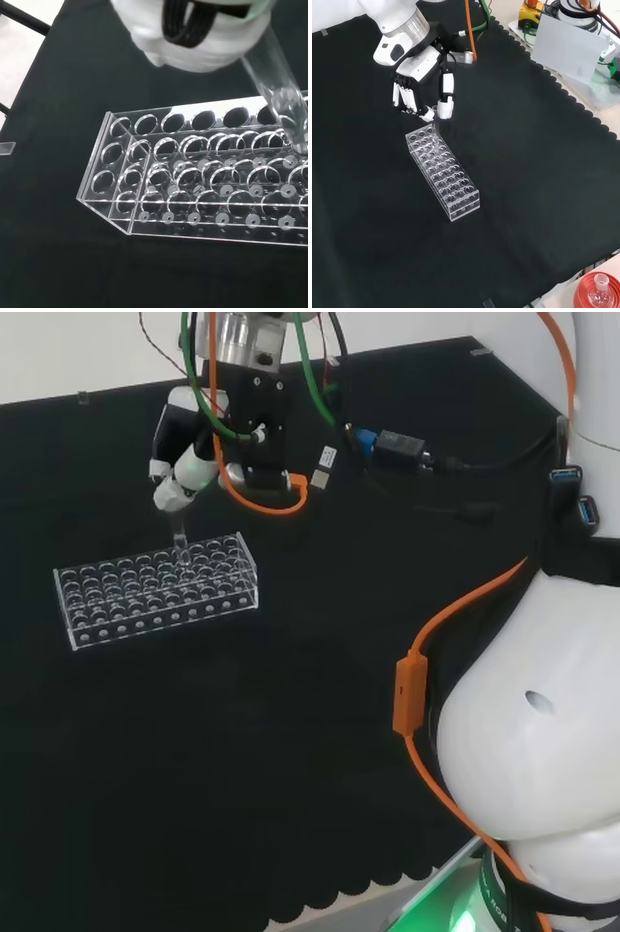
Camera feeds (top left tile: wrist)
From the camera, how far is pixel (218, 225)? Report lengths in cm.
30.0 centimetres.

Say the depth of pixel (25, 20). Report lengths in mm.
616 millimetres.

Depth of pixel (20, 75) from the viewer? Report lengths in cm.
217.5 centimetres.

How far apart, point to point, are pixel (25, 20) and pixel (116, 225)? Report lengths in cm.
42.8 centimetres.

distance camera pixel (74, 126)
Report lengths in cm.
45.1 centimetres.

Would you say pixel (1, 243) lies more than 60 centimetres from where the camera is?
No.

